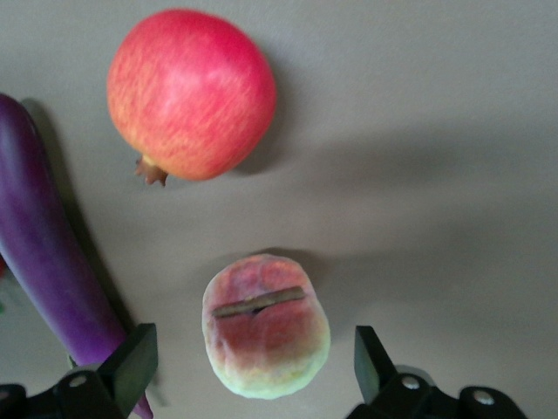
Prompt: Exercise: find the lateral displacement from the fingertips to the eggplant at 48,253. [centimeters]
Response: left 13.3 cm

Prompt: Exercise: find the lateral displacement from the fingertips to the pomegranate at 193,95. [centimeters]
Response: left 2.4 cm

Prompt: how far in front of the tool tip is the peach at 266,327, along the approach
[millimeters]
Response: ~6 mm

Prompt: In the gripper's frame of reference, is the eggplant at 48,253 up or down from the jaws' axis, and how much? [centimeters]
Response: up 2.8 cm

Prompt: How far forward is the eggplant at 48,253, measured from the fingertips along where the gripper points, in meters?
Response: ~0.048 m

